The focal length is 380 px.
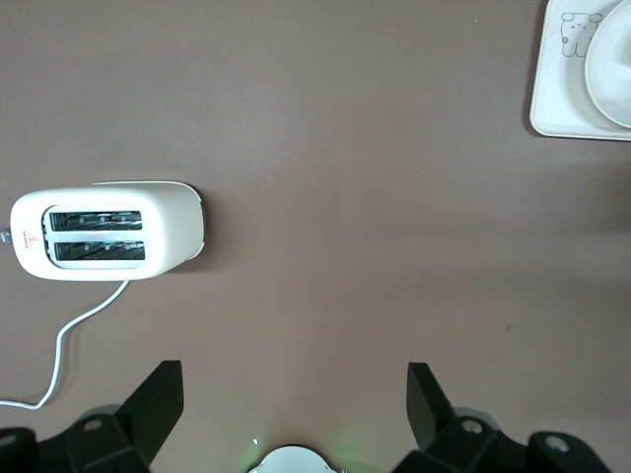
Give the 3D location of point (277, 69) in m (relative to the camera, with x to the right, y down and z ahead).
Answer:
(-0.066, -0.277, 0.616)

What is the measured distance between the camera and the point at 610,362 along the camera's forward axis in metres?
0.68

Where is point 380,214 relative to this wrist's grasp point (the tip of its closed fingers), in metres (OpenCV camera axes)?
(0.115, -0.107, 0.486)

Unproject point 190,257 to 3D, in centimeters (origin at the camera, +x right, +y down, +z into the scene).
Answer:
(-21.5, 2.9, 64.2)

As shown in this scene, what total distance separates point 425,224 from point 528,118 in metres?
0.23

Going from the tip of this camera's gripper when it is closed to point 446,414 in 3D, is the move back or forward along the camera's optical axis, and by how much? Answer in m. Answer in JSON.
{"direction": "back", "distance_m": 0.048}

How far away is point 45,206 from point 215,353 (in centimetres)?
36.9

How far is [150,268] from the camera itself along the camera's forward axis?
1.723ft

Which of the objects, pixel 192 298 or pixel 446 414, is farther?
pixel 192 298

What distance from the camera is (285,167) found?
25.33 inches

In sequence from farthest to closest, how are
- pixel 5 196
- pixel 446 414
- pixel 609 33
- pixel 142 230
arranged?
pixel 5 196 → pixel 609 33 → pixel 142 230 → pixel 446 414

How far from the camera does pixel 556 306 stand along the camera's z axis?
666 millimetres

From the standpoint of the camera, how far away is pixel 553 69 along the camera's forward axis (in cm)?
59.5

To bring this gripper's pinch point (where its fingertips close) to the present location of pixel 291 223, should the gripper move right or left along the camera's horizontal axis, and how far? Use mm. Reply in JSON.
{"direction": "left", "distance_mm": 37}

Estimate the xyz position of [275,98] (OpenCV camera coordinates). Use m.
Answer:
(-0.070, -0.234, 0.624)

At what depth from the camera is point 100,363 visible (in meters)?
0.73

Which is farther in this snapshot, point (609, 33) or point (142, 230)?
point (609, 33)

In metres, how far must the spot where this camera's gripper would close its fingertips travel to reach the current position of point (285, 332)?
0.55

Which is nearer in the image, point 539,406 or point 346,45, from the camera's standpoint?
point 346,45

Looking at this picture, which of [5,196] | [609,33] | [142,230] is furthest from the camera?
[5,196]

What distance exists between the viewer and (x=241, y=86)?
2.044 feet

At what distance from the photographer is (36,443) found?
0.10 m

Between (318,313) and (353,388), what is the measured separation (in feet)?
0.53

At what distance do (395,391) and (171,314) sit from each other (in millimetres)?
440

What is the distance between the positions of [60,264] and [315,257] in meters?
0.38

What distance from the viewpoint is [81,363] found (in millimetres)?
728

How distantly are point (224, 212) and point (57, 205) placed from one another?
242 millimetres
